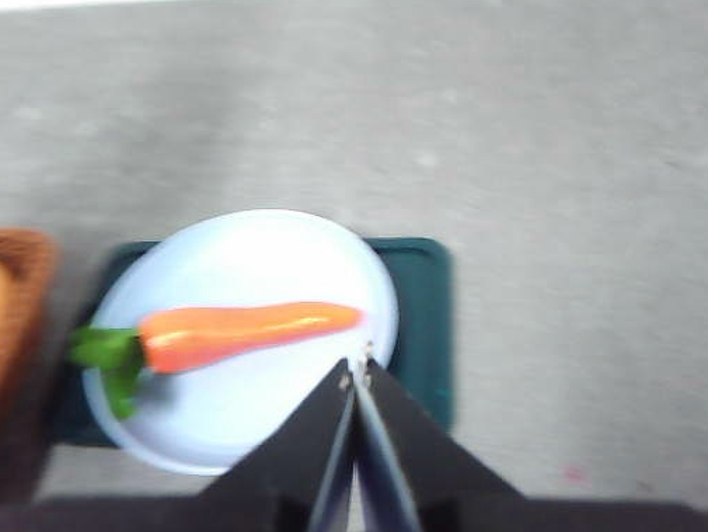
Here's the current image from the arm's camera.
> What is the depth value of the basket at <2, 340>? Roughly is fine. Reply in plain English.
From the viewpoint of this photo, the basket at <2, 340> is 376mm away.
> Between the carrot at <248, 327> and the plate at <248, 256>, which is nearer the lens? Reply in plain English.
Of the plate at <248, 256> and the carrot at <248, 327>, nearest the camera position is the carrot.
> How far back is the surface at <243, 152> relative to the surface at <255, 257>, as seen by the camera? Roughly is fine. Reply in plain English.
The additional distance from the camera to the surface at <243, 152>, beyond the surface at <255, 257>, is 91mm.
